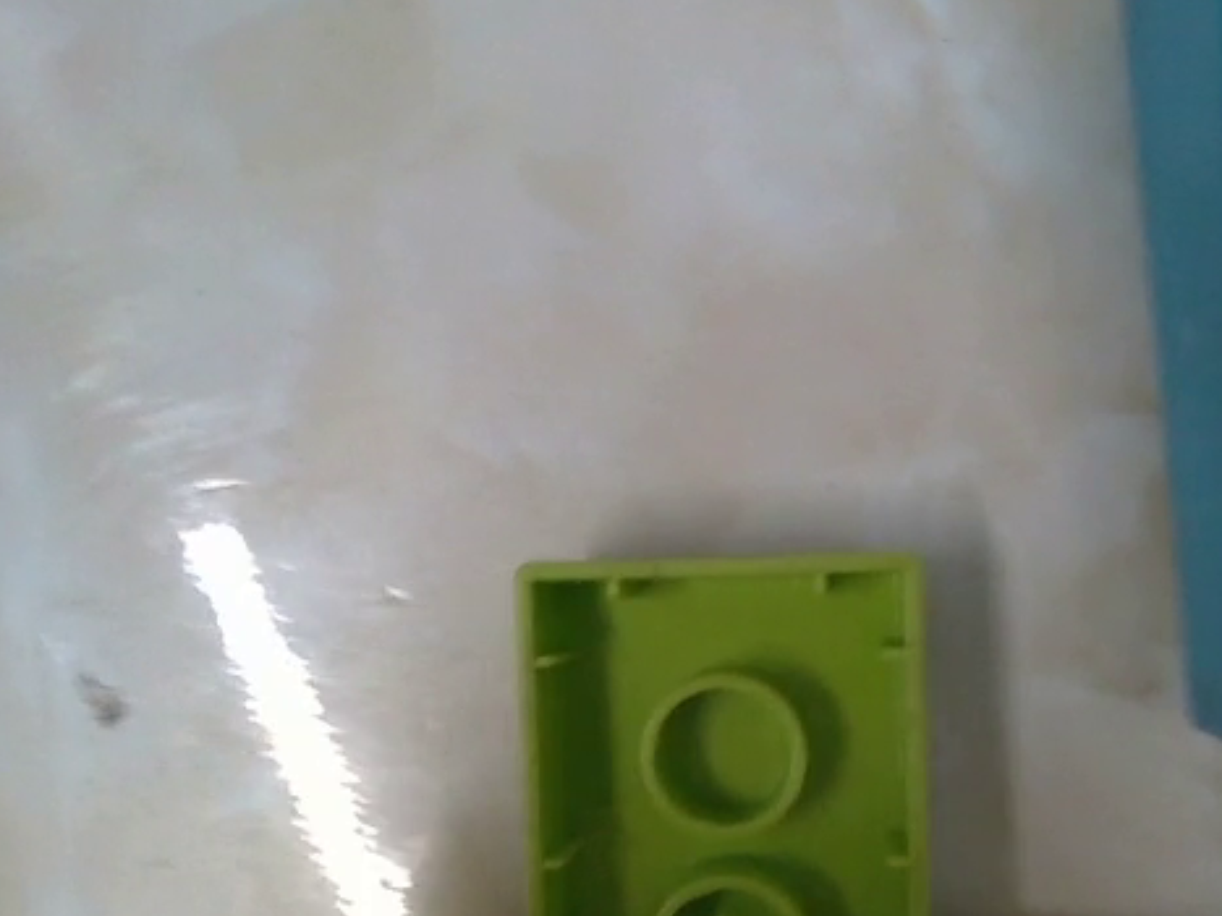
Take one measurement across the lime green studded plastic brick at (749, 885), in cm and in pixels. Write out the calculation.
True size ≈ 3.2 cm
Edges: (532, 892), (927, 881)
Apparent size = √((927 − 532)² + (892 − 881)²) = 395 px
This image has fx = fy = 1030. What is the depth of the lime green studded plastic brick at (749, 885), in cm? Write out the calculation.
Distance from the camera = focal length × true size ÷ apparent size = 1030 × 3.2 ÷ 395 = 8.3 cm
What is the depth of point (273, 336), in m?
0.096
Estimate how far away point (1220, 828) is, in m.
0.091
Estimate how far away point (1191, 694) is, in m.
0.089
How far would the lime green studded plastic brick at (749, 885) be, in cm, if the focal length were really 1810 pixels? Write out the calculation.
Distance from the camera = focal length × true size ÷ apparent size = 1810 × 3.2 ÷ 395 = 14.7 cm
